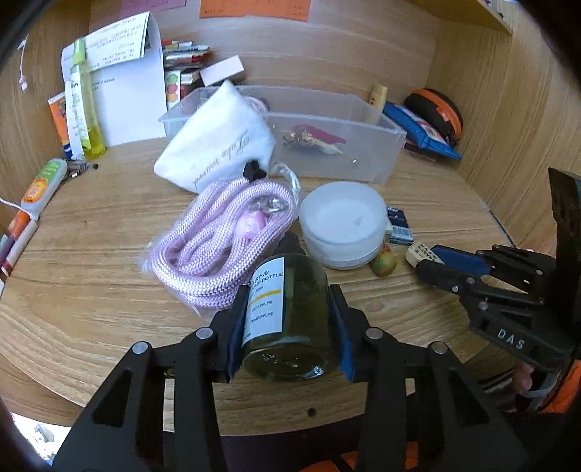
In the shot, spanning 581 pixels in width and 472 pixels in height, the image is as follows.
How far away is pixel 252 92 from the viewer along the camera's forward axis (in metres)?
0.287

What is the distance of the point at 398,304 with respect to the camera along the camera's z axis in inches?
5.88

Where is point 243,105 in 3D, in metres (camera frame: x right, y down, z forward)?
(-0.035, -0.096, 0.143)

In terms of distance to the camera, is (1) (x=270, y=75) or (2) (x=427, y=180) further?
(1) (x=270, y=75)

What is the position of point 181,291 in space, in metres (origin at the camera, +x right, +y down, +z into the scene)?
(-0.061, 0.031, 0.111)

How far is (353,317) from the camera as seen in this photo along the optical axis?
0.277 feet

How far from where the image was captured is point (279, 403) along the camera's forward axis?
0.097 m

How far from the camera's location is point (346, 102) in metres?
0.311

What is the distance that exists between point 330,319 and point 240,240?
0.082 m

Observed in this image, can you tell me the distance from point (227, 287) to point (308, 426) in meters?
0.093

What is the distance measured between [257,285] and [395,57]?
0.547 m

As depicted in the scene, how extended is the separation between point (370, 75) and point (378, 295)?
47.0 cm

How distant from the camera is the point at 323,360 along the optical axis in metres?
0.074

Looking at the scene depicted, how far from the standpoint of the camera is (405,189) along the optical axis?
0.871ft

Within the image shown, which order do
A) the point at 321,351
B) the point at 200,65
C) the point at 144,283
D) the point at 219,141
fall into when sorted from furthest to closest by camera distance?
the point at 200,65 > the point at 219,141 > the point at 144,283 > the point at 321,351

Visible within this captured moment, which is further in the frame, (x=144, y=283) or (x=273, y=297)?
(x=144, y=283)

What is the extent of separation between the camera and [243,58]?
1.062ft

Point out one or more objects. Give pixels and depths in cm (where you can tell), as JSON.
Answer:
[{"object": "white pouch", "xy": [217, 145], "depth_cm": 15.9}, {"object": "dark green pump bottle", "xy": [290, 309], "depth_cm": 8.0}, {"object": "wooden desk", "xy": [90, 290]}]
